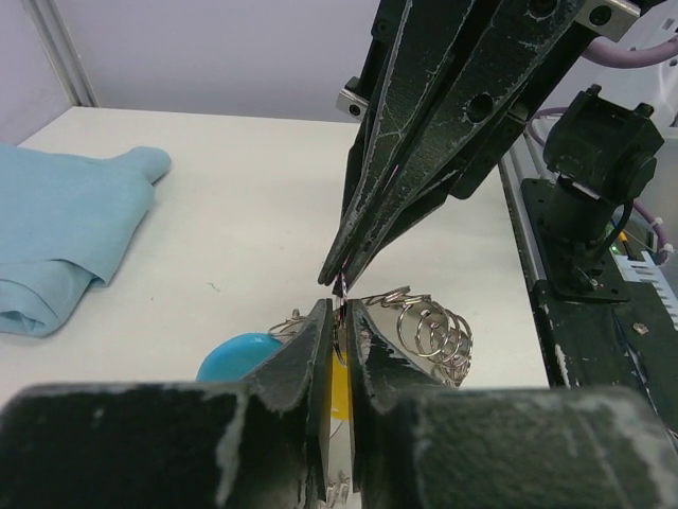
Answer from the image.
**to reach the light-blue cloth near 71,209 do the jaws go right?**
Nope

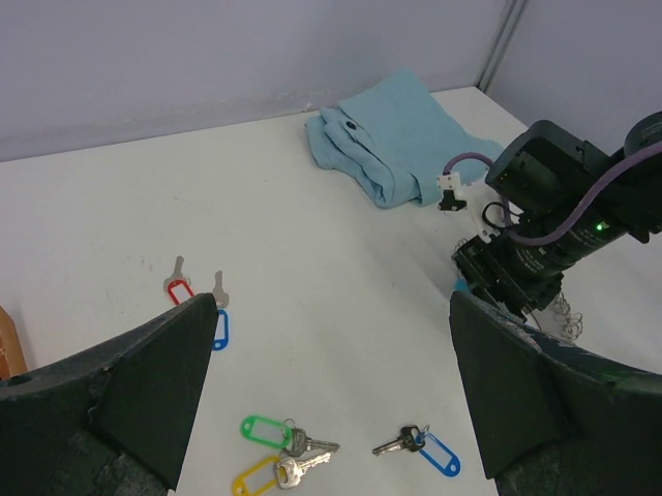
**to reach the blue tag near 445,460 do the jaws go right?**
Yep

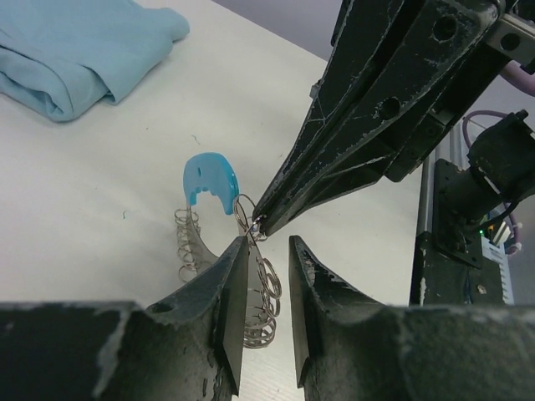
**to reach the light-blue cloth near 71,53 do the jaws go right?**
Nope

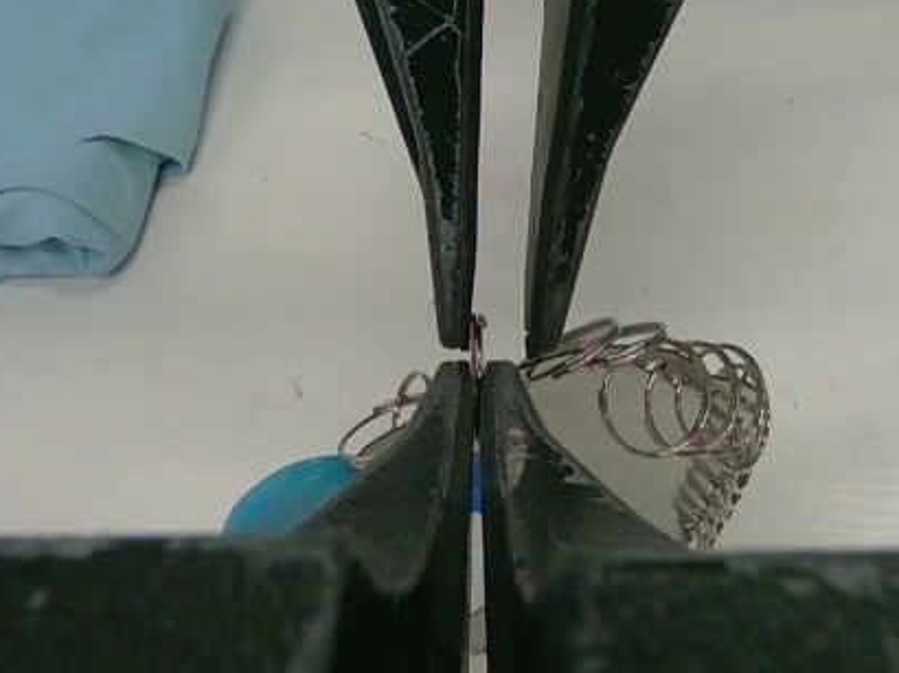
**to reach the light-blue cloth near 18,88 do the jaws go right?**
Nope

